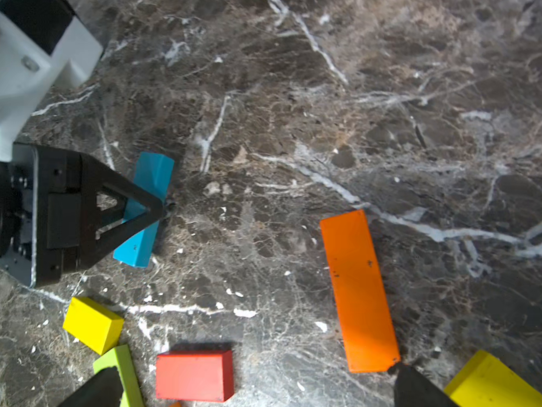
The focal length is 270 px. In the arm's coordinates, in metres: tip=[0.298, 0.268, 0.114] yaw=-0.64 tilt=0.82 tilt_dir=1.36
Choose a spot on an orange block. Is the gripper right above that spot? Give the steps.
Orange block: pixel (354, 270)
Where the gripper would land: (314, 344)
Gap right in the image ≈ 0.030 m
Gap up in the image ≈ 0.043 m
Image right, in the arm's axes = (cos(yaw), sin(yaw)) = (cos(-0.64), sin(-0.64)) = (0.802, -0.597)
Image up, in the arm's axes = (-sin(yaw), cos(yaw)) = (0.597, 0.802)
Move = gap right · image right + gap up · image up = 0.030 · (0.802, -0.597) + 0.043 · (0.597, 0.802) = (0.050, 0.017) m
Goal = tip + move = (0.298, 0.268) + (0.050, 0.017) = (0.348, 0.285) m
Length of the move = √(0.050² + 0.017²) = 0.053 m
Lined up (within 0.02 m)? 0.053 ≥ 0.02, so no
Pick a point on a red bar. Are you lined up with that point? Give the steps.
Red bar: pixel (193, 374)
Where the gripper would land: (314, 344)
Gap right in the image ≈ -0.087 m
Gap up in the image ≈ -0.024 m
Image right, in the arm's axes = (cos(yaw), sin(yaw)) = (cos(-0.64), sin(-0.64)) = (0.802, -0.597)
Image up, in the arm's axes = (-sin(yaw), cos(yaw)) = (0.597, 0.802)
Move = gap right · image right + gap up · image up = -0.087 · (0.802, -0.597) + (-0.024) · (0.597, 0.802) = (-0.084, 0.033) m
Goal = tip + move = (0.298, 0.268) + (-0.084, 0.033) = (0.214, 0.301) m
Length of the move = √((-0.084)² + 0.033²) = 0.090 m
Lined up (within 0.02 m)? 0.090 ≥ 0.02, so no
